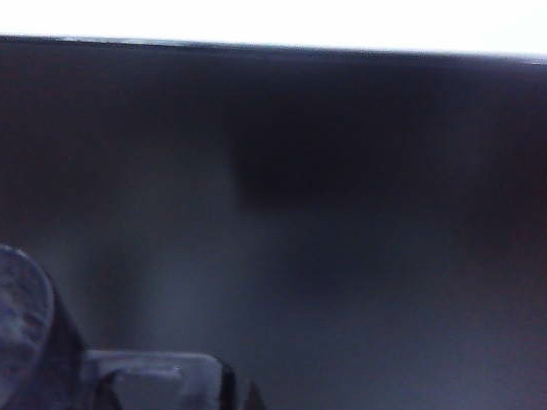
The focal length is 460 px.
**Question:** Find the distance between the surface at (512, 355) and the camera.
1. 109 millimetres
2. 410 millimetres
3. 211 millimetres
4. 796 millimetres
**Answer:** 3.

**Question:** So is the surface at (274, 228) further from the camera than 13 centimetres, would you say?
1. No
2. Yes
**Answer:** 2.

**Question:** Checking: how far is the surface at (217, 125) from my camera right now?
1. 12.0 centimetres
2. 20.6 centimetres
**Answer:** 2.

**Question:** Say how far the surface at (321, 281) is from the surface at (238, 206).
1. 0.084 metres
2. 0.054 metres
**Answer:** 2.

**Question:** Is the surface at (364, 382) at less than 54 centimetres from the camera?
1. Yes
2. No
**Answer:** 1.

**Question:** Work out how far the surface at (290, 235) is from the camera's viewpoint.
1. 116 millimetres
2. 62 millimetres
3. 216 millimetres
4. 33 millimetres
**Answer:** 3.

